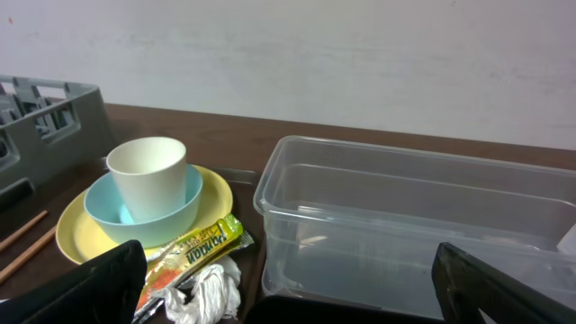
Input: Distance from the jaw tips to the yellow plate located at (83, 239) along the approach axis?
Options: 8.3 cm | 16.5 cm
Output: 16.5 cm
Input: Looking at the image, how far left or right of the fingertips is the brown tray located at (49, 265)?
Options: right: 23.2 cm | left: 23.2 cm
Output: left: 23.2 cm
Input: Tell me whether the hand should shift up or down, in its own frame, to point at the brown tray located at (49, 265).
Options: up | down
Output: down
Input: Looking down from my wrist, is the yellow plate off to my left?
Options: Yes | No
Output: Yes
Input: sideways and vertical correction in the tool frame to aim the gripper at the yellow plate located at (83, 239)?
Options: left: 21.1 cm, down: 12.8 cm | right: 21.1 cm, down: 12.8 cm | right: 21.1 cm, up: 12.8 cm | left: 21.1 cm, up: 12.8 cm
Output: left: 21.1 cm, down: 12.8 cm
